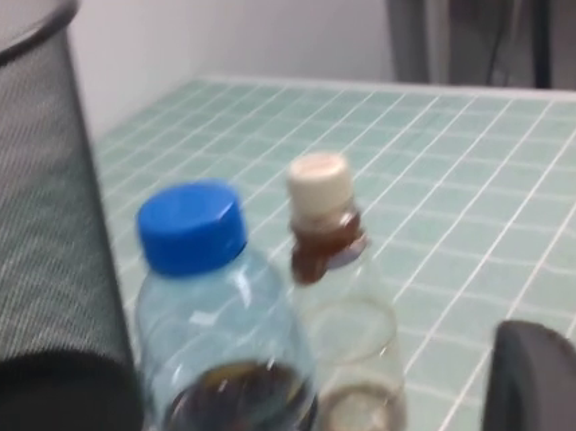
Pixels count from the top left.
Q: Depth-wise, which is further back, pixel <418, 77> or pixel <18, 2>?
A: Pixel <418, 77>.
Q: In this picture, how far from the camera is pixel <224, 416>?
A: 316 mm.
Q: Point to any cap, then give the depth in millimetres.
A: <322, 187>, 385 mm
